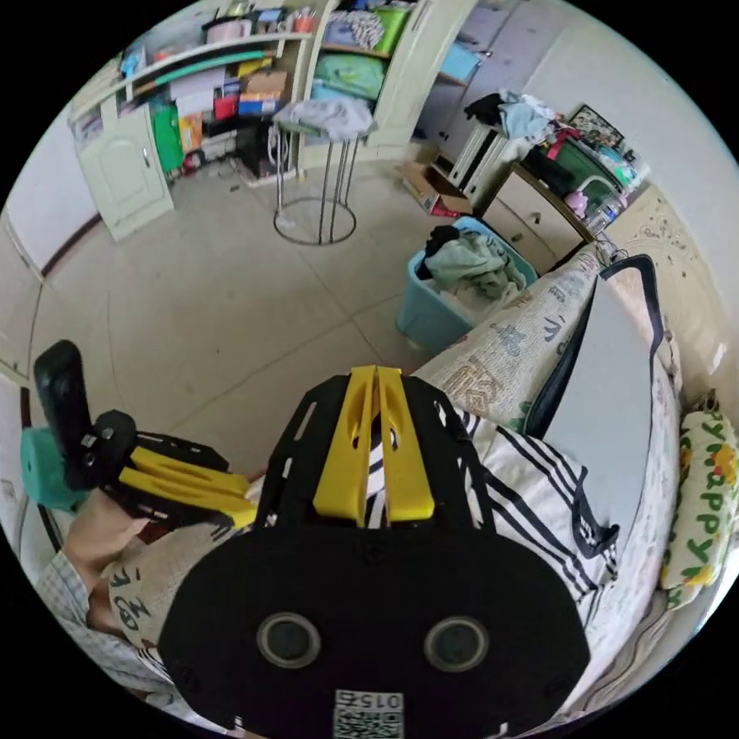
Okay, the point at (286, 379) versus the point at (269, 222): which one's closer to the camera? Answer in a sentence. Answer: That would be the point at (286, 379).
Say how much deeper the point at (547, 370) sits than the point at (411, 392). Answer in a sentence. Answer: I'd say 0.242 m.
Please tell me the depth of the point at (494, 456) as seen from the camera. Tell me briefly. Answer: About 0.247 m from the camera.
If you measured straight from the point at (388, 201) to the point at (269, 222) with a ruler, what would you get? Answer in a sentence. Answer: I'd say 0.774 m.
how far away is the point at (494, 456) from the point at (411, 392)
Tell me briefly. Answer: 0.222 m
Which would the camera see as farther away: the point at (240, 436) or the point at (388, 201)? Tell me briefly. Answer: The point at (388, 201), I'd say.
